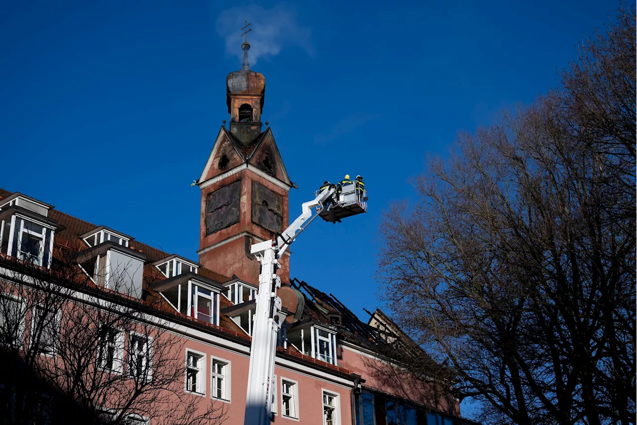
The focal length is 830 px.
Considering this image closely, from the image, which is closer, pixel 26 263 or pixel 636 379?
pixel 26 263

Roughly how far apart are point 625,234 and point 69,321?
1577cm

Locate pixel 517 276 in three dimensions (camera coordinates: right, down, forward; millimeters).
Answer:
(6534, 2118, 27203)

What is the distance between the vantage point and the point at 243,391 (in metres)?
28.2

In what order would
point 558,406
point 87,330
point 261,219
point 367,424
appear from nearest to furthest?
point 87,330, point 558,406, point 367,424, point 261,219

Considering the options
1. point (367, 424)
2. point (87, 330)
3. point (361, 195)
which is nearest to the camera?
point (87, 330)

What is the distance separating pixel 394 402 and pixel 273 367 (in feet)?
59.1

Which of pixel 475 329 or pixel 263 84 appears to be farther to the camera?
pixel 263 84

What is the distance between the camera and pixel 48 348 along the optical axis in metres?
21.1

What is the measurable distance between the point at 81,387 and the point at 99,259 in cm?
934

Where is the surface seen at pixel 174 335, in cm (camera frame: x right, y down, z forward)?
(-456, 390, 2631)

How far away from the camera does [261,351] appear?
17625 millimetres

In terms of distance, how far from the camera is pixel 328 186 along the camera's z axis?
22.5m

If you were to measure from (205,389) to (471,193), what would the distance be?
39.9 ft

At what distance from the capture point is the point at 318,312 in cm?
3722

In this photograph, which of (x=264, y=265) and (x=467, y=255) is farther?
(x=467, y=255)

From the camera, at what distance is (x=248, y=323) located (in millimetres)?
30750

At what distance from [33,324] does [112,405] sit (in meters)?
3.50

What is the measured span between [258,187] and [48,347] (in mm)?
22015

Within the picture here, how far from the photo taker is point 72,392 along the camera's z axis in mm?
17078

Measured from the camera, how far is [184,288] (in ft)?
95.0

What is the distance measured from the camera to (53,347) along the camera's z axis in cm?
1780

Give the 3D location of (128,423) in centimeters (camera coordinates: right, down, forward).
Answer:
(-416, 462, 1814)
